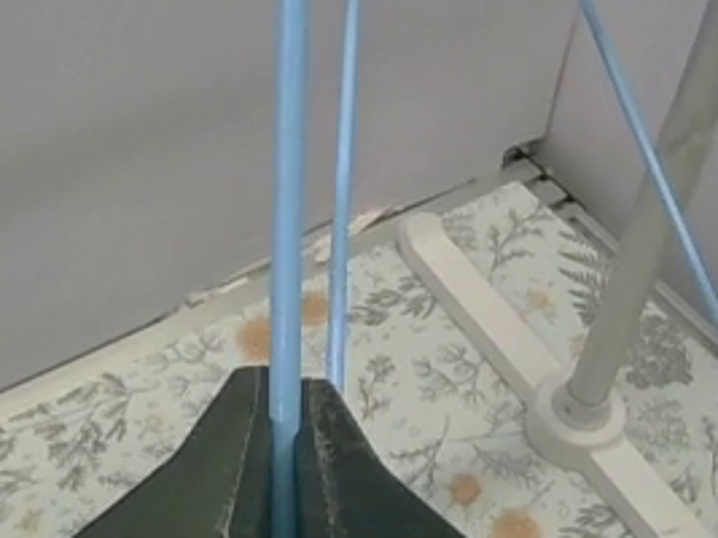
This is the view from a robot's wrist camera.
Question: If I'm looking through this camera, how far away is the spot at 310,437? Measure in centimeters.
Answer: That's 11.4cm.

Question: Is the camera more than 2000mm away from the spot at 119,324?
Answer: No

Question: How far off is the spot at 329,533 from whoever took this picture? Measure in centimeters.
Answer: The camera is 8.8cm from the spot at 329,533.

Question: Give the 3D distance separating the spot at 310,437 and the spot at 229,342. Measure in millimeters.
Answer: It comes to 588mm.

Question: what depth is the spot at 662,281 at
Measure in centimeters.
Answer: It's 79.8cm away.

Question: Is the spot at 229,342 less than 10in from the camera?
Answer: No

